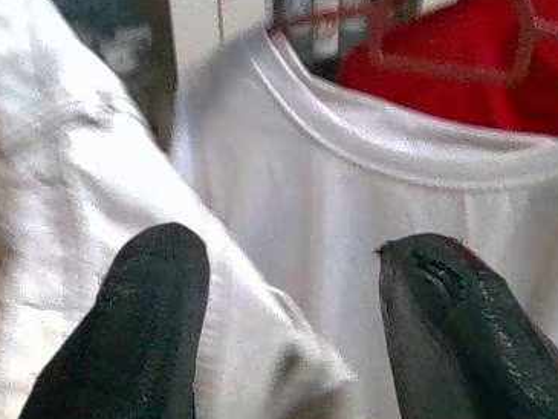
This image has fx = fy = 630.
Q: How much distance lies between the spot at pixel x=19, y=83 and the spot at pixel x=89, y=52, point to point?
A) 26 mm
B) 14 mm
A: A
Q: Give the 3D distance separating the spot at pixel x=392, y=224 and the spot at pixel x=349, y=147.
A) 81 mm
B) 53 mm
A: B
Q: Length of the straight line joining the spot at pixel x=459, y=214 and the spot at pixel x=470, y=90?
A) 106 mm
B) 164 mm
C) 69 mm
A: C
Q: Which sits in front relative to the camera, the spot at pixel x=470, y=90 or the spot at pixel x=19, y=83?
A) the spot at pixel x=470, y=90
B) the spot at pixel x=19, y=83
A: B
